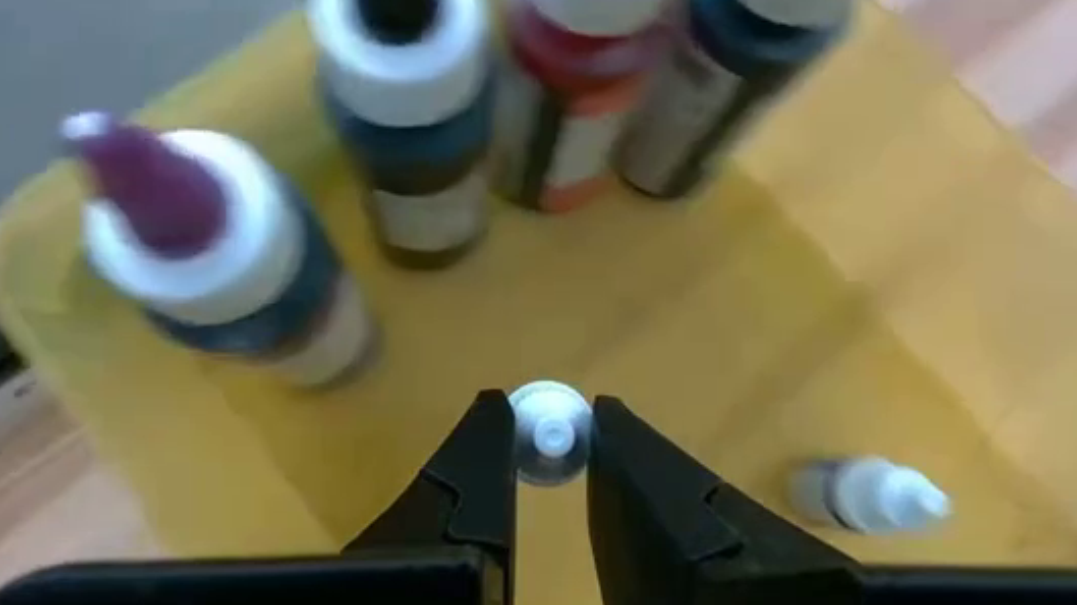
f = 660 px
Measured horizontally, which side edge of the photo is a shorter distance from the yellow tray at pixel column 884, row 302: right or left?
Right.
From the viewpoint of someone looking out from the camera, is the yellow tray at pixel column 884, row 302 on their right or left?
Right.
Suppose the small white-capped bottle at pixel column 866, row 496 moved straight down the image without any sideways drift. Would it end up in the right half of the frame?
Yes.
